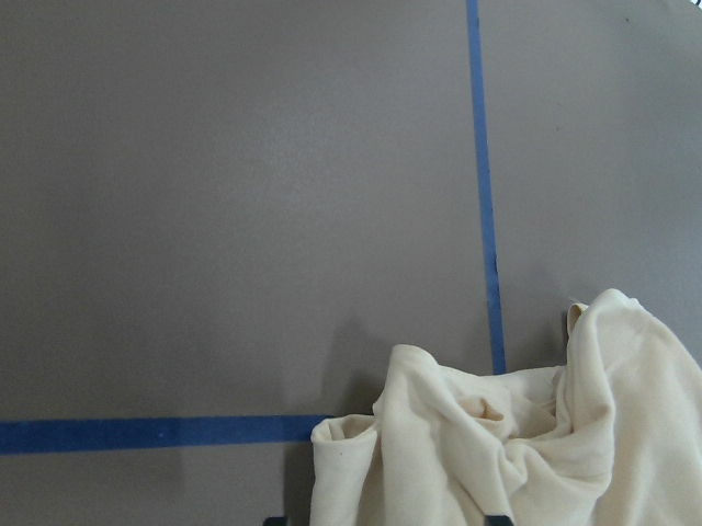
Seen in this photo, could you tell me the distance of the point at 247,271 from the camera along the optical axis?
0.204 metres

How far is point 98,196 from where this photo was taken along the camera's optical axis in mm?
180

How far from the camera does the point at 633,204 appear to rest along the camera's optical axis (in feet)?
1.217

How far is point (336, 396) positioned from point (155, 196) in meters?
0.107

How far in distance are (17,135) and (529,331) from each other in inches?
9.96

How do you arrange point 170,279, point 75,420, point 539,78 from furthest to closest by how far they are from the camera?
point 539,78, point 170,279, point 75,420

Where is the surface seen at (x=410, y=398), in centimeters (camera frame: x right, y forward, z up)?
(2.3, 19.9, -5.2)

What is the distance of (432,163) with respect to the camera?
0.271 metres

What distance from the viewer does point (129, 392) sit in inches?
6.80

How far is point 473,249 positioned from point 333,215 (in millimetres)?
86

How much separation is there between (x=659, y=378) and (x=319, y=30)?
0.247 meters

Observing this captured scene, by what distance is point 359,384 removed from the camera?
0.220 metres

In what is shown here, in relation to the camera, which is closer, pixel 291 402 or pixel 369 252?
pixel 291 402

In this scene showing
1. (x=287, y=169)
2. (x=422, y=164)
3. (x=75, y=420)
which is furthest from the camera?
(x=422, y=164)

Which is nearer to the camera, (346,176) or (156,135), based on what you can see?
(156,135)

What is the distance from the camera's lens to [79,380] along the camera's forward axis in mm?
166

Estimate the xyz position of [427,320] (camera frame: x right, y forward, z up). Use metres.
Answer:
(0.037, 0.247, -0.026)

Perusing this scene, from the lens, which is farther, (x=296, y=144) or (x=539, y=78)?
(x=539, y=78)

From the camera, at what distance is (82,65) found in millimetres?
186

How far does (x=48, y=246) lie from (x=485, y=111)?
0.240 metres

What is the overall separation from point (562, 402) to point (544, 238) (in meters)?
0.102

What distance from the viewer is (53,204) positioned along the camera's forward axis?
0.564 feet

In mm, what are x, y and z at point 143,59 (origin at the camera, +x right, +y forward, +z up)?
(-81, 199, 81)
